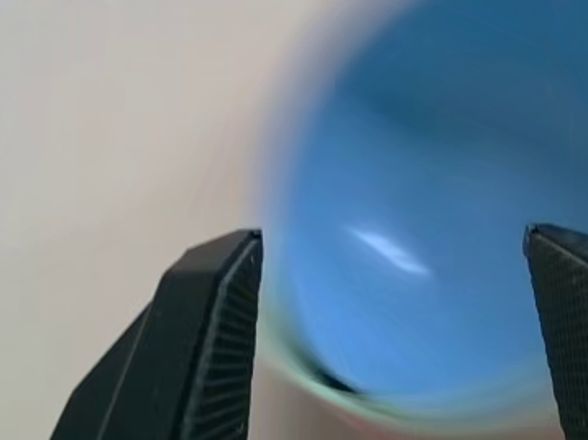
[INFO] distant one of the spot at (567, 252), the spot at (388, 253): The spot at (388, 253)
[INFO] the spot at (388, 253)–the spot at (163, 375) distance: 17 centimetres
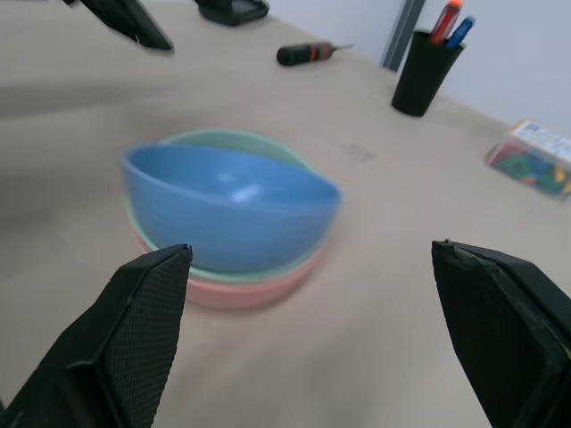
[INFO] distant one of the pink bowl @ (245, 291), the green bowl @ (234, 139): The green bowl
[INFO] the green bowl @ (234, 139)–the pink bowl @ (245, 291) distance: 16 centimetres
